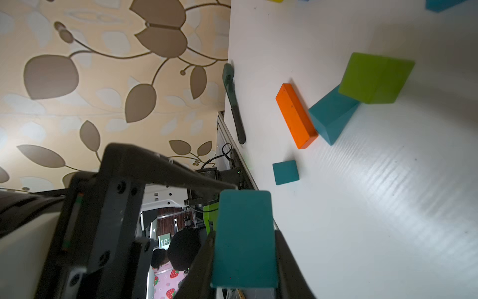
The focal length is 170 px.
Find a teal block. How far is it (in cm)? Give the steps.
Location: (331, 112)
Edge pixels: (318, 101), (345, 124)
Size in the image = sqrt((345 - 318)^2 + (124 - 101)^2) = 35 px
Real size: about 3.5 cm
Depth = focal length * real size / size in the image = 170 * 3.5 / 35 = 17.0 cm
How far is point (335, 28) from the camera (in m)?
0.167
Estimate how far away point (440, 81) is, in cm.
10.7
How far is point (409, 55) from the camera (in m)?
0.119
